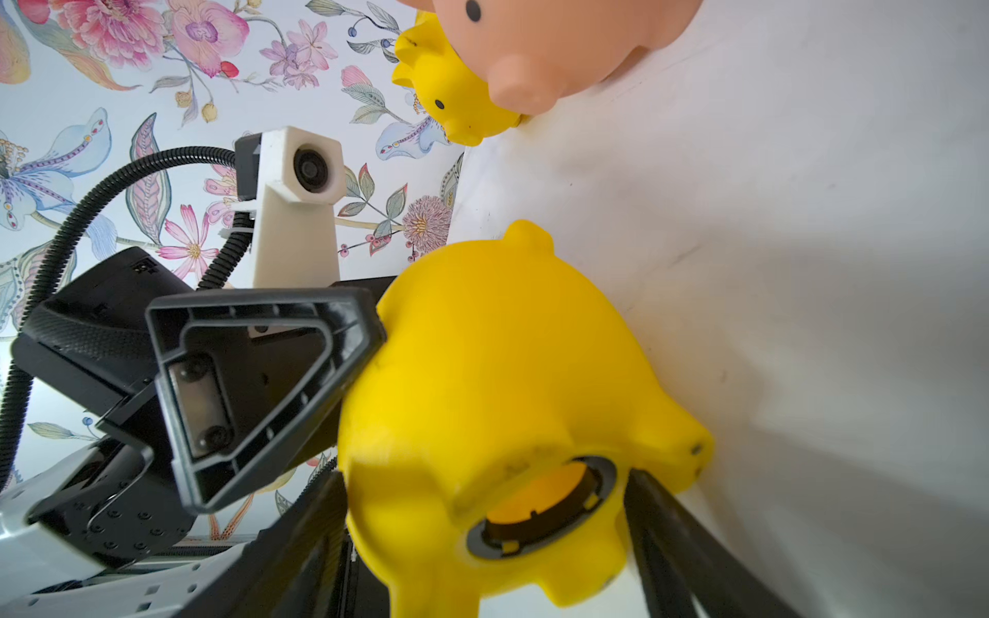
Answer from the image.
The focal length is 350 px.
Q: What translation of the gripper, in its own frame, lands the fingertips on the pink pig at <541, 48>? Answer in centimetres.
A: You'd move 2.0 centimeters right, 10.7 centimeters up and 8.8 centimeters forward.
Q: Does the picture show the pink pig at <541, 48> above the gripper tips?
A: Yes.
